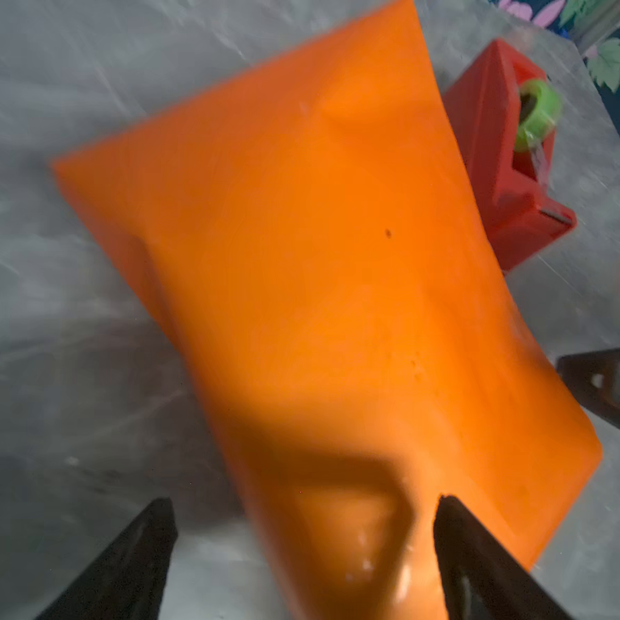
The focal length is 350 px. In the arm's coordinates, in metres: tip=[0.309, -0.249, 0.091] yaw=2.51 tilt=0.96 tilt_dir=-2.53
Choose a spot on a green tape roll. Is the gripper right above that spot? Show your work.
Green tape roll: at (539, 99)
Where the gripper would land: (300, 512)
Error right in the picture ≈ 0.172 m
Error up in the picture ≈ 0.240 m
Picture right, in the arm's axes = (cos(yaw), sin(yaw)) = (cos(2.51), sin(2.51)) = (-0.807, 0.590)
Picture up, in the arm's axes = (-sin(yaw), cos(yaw)) = (-0.590, -0.807)
Move = error right * picture right + error up * picture up = 0.172 * (-0.807, 0.590) + 0.240 * (-0.590, -0.807) = (-0.280, -0.092) m
New position = tip + move = (0.309, -0.249) + (-0.280, -0.092) = (0.029, -0.341) m
Length of the move = sqrt((-0.280)^2 + (-0.092)^2) = 0.295 m
Lined up (within 0.02 m)? 0.295 >= 0.02, so no
